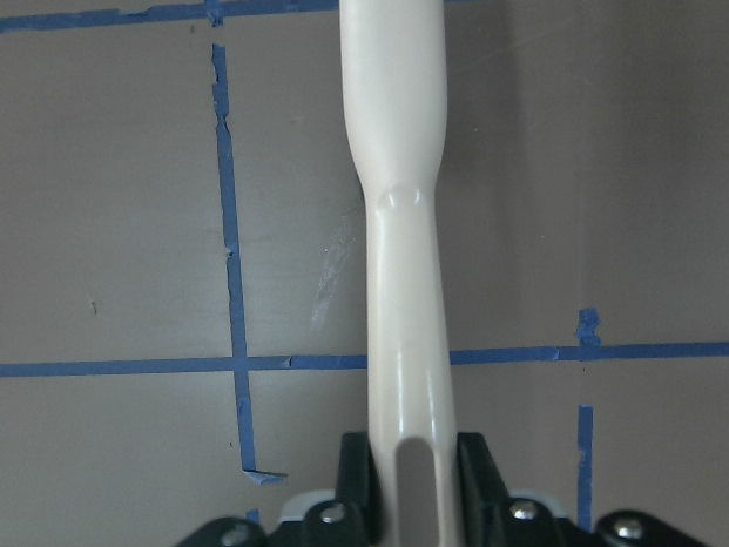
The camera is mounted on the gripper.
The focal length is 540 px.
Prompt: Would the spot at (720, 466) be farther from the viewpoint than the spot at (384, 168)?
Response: yes

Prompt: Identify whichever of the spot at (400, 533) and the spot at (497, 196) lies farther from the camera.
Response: spot at (497, 196)

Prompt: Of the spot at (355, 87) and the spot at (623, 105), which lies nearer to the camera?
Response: spot at (355, 87)

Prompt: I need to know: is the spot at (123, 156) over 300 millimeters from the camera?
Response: yes

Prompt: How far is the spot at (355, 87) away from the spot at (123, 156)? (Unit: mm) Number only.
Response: 240

